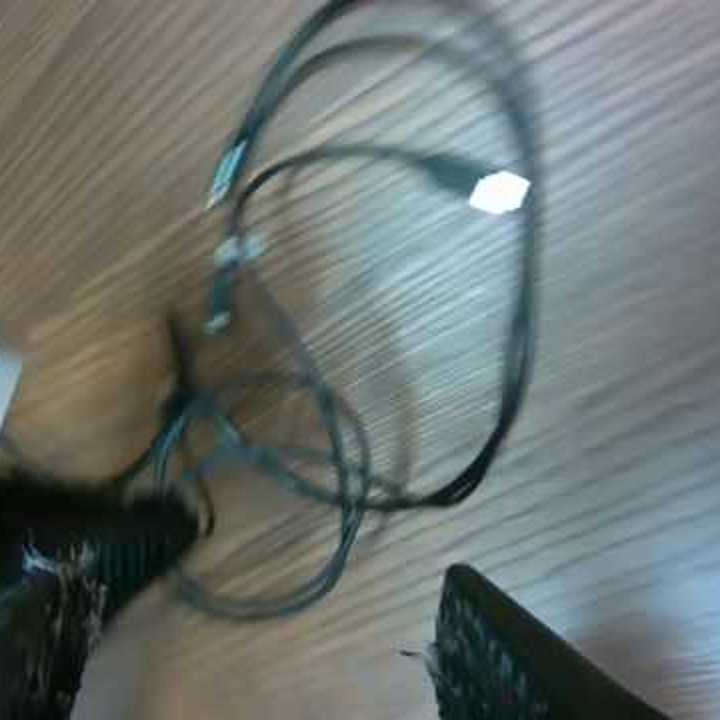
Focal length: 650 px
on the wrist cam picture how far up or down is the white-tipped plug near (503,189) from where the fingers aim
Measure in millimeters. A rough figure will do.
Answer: Target offset 22 mm up.
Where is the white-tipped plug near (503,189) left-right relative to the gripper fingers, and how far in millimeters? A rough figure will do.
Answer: 97 mm right.
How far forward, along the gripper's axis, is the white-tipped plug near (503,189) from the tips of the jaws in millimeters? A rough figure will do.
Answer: About 209 mm along the axis.
